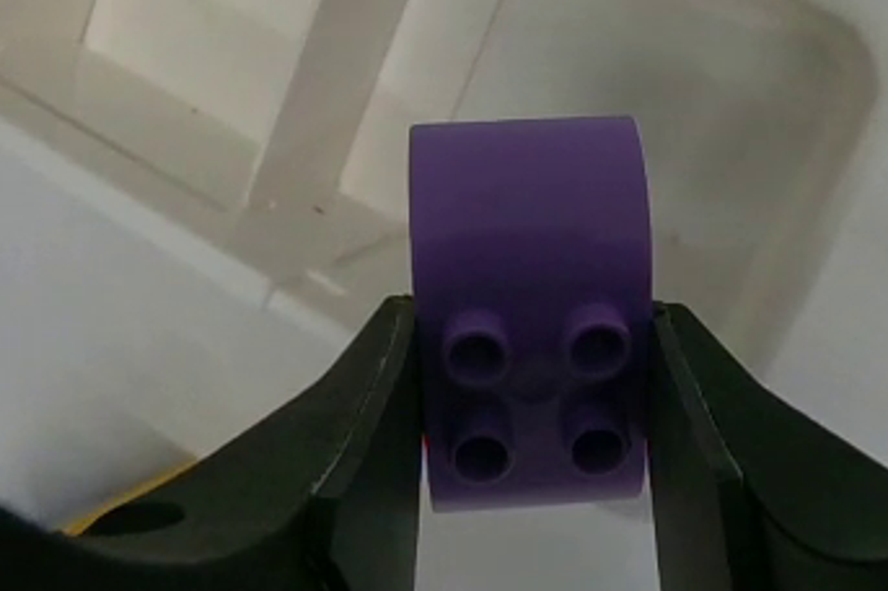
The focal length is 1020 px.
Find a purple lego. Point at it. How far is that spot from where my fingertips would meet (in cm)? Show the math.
Where the fingertips would meet: pixel (538, 321), depth ≈ 14.9 cm
Purple lego: pixel (529, 211), depth ≈ 13.2 cm
Ahead = object depth - fingertip depth = 13.2 - 14.9 = -1.7 cm
Right of the fingertips ≈ -0.1 cm
Down from the fingertips ≈ -1.7 cm
Total distance = √(ahead² + right² + down²) = √((-1.7)² + (-0.1)² + (-1.7)²) = 2.4 cm
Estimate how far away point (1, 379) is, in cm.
29.8
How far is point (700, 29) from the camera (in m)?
0.224
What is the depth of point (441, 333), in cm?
13.3
